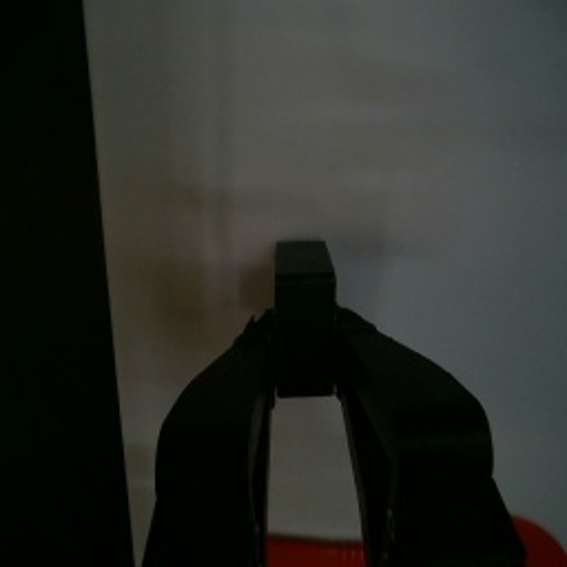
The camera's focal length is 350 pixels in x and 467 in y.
(1) Need the farther of point x=178, y=370 and point x=464, y=169 from the camera.
Solution: point x=178, y=370
(2) Need the farther of point x=23, y=375 and point x=180, y=127 from the camera.
Solution: point x=23, y=375
(3) the depth at point x=173, y=264?
Solution: about 165mm
(4) How far is point x=550, y=435 from me, looking through this camera?
Solution: about 185mm
(5) Looking at this photo, what's the depth of point x=308, y=173?
Solution: about 153mm
(6) what's the real distance point x=23, y=375 to point x=308, y=173
Solution: about 169mm
(7) Point x=178, y=370 to point x=180, y=127, how far?
Solution: about 90mm
(8) Point x=464, y=169 from point x=550, y=435, distance?
Solution: about 123mm
